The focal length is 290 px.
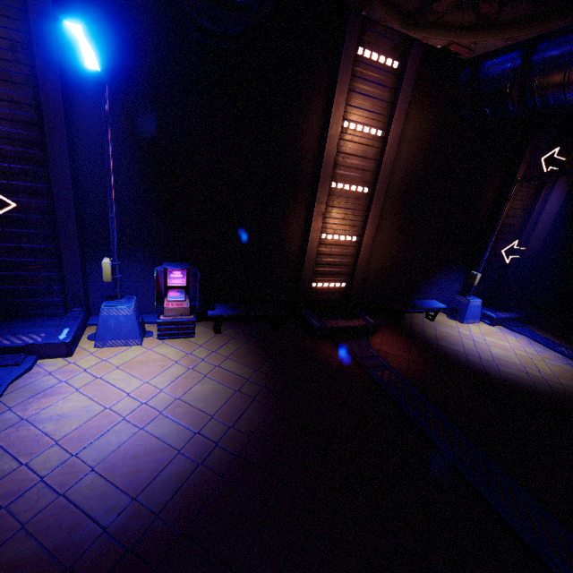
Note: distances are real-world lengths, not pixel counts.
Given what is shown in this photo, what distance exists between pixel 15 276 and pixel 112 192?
134 inches

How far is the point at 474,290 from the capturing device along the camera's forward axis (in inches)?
522

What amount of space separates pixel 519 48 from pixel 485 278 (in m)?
8.89

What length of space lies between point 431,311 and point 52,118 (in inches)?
549

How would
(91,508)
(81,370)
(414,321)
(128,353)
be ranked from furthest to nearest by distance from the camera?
(414,321)
(128,353)
(81,370)
(91,508)

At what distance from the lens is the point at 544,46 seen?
285 inches

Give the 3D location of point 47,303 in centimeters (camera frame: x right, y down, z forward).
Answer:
(-626, 43, 749)

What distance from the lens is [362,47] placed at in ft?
25.6

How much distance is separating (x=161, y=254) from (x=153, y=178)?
2.05 meters

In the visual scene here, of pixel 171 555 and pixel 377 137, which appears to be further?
pixel 377 137

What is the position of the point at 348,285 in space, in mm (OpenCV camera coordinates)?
(2342, -51, 10781)

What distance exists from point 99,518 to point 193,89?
28.0 feet

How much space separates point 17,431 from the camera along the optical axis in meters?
4.77

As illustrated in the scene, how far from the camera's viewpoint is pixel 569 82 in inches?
269

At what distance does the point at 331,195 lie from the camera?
9.16m

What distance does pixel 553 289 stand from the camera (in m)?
17.2

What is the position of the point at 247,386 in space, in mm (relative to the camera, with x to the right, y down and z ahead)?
(-897, 2300, 6602)

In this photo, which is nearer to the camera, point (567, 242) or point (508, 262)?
point (508, 262)

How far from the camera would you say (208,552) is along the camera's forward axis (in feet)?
12.0

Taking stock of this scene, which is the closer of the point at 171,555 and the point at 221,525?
the point at 171,555

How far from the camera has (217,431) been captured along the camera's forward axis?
5.34 m

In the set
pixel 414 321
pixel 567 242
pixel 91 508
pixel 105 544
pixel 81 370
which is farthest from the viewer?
pixel 567 242

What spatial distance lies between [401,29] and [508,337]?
1120cm
